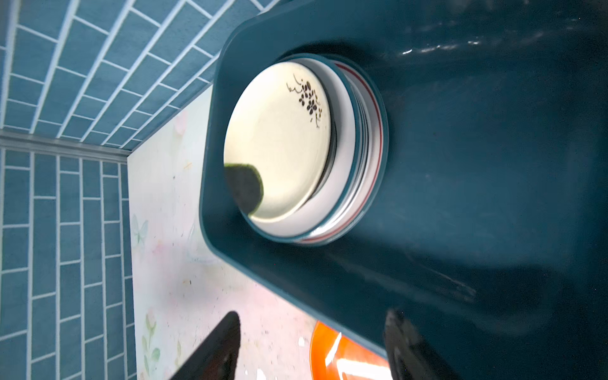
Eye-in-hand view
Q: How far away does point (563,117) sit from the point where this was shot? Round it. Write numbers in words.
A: six inches
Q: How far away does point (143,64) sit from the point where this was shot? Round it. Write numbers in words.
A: fifteen inches
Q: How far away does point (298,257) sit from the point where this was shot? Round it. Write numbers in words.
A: ten inches
